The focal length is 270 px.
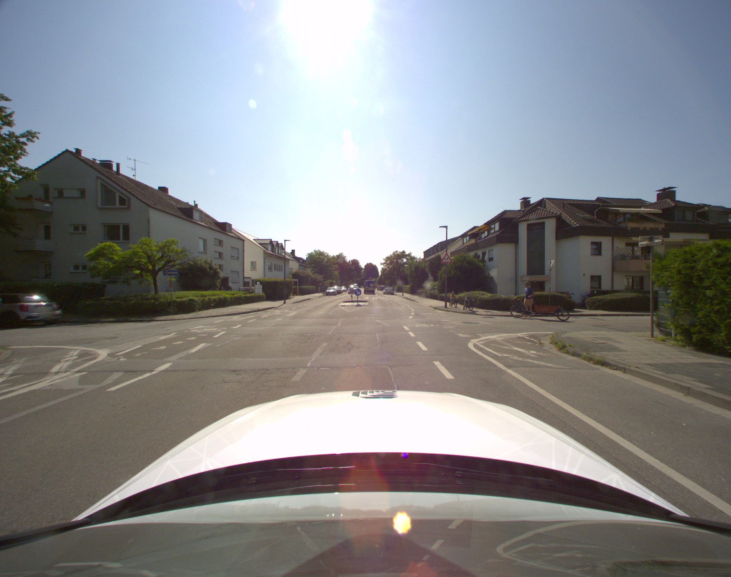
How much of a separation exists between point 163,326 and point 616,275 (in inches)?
1247

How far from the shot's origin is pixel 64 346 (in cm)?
758

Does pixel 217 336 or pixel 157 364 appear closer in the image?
pixel 157 364

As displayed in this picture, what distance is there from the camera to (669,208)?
2446 centimetres

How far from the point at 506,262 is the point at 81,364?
28.9 m

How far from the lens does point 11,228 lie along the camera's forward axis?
755 inches

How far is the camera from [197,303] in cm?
1717

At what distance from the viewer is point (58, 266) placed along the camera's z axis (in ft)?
67.2

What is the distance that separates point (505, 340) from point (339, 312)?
9.98 m

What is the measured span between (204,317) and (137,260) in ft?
25.9

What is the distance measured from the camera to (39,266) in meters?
20.5

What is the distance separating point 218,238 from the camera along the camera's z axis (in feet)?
99.1

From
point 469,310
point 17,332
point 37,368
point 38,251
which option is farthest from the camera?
point 38,251

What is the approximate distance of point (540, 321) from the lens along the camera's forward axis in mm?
12278

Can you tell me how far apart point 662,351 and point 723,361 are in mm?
824

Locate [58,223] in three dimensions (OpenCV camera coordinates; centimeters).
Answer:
(-2334, -470, 2044)

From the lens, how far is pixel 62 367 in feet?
17.8

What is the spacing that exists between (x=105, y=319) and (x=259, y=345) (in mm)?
12030

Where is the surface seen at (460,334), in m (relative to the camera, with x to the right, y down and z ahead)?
(2.73, 1.45, 8.36)

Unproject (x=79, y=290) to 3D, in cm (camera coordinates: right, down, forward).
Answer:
(-1660, 18, 1559)

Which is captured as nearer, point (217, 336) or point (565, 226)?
point (217, 336)

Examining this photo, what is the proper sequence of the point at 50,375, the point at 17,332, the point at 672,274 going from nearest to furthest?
the point at 50,375 → the point at 672,274 → the point at 17,332

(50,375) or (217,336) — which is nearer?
(50,375)
